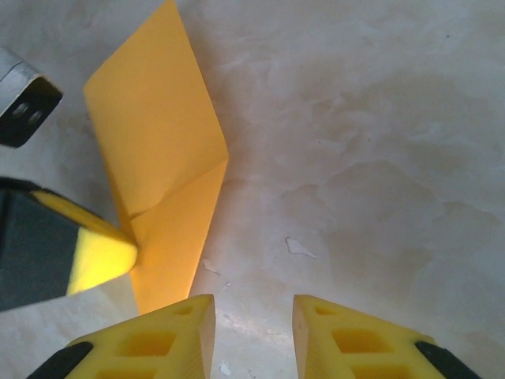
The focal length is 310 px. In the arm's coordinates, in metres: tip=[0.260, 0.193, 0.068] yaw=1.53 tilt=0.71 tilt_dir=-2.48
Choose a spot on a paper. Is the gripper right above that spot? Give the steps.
Paper: at (154, 142)
Where the gripper would land: (313, 276)
Gap right in the image ≈ -0.091 m
Gap up in the image ≈ 0.070 m
Image right, in the arm's axes = (cos(yaw), sin(yaw)) = (cos(1.53), sin(1.53)) = (0.041, 0.999)
Image up, in the arm's axes = (-sin(yaw), cos(yaw)) = (-0.999, 0.041)
Move = gap right × image right + gap up × image up = -0.091 × (0.041, 0.999) + 0.070 × (-0.999, 0.041) = (-0.074, -0.088) m
Goal = tip + move = (0.260, 0.193) + (-0.074, -0.088) = (0.186, 0.105) m
Distance to move = √((-0.074)² + (-0.088)²) = 0.115 m
Lined up (within 0.02 m)? 0.115 ≥ 0.02, so no
